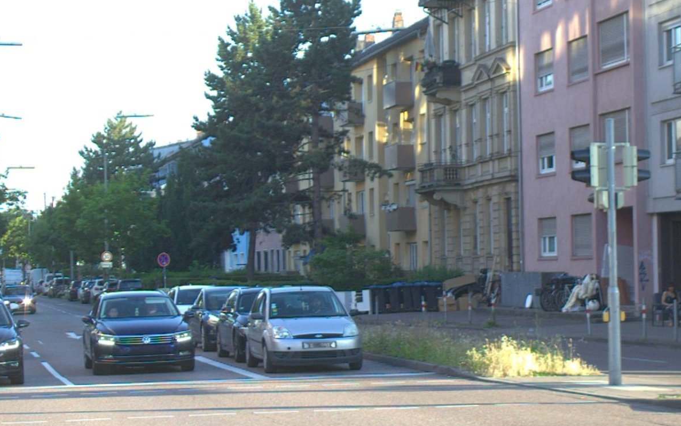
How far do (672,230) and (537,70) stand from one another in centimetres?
1391

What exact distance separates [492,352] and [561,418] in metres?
12.0

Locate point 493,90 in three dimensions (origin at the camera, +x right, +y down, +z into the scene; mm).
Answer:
(5858, -4670, 75829)

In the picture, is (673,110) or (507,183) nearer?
(673,110)

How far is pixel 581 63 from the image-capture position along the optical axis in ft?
215

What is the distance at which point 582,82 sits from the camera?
214 feet

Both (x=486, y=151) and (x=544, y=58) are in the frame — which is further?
(x=486, y=151)

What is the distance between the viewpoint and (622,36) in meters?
60.6

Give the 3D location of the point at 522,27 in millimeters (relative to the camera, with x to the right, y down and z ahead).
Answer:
(6579, -6666, 71564)

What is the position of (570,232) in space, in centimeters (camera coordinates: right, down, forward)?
(775, 65, 6672)

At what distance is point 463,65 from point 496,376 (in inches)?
2175

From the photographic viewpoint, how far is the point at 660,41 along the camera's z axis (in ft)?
189

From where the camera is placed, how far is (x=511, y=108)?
241ft

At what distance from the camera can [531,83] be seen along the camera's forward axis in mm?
70895

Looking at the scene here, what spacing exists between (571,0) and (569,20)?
0.71 metres

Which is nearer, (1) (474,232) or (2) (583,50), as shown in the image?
(2) (583,50)

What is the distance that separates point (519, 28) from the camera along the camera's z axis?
71.7 m

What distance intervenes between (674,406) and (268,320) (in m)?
14.7

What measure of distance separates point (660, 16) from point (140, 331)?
91.3 feet

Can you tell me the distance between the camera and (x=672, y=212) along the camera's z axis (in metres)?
57.9

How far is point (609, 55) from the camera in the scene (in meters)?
62.0

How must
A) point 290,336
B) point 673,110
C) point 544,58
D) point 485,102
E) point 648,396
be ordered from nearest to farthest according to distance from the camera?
point 648,396, point 290,336, point 673,110, point 544,58, point 485,102

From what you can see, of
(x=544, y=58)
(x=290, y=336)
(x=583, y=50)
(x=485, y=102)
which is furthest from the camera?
(x=485, y=102)
